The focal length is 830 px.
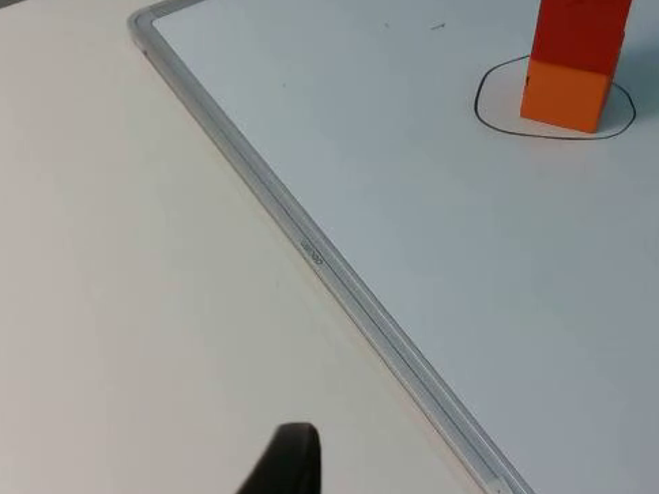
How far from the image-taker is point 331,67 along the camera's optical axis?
2.011ft

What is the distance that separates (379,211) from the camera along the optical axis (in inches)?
20.38

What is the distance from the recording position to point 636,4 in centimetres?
64.2

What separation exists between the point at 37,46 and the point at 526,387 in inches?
17.97

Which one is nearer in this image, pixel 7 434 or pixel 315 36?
pixel 7 434

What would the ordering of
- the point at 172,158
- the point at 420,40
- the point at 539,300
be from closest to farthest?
the point at 539,300, the point at 172,158, the point at 420,40

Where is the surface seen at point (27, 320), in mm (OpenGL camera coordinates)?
(-170, -42, -483)

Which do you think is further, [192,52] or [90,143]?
[192,52]

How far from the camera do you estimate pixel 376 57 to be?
2.024 ft

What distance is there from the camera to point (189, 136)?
0.58m

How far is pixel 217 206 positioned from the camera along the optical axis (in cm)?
53.3

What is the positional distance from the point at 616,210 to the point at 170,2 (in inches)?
15.31

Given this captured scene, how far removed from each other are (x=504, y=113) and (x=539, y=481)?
0.27 meters

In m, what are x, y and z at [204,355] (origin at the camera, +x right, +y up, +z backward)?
(-0.068, -0.060, -0.460)

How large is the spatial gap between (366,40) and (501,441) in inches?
13.42

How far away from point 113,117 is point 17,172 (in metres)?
0.07

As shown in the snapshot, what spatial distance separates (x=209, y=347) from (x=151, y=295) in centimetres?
5.2

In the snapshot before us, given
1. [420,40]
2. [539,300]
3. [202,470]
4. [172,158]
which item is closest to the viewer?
[202,470]

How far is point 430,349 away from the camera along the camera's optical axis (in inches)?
17.71

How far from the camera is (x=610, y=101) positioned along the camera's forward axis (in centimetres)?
57.0

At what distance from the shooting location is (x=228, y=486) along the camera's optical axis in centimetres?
40.9

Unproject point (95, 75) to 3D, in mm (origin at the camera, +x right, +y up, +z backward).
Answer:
(-172, 127, -628)

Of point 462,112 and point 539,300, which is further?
point 462,112
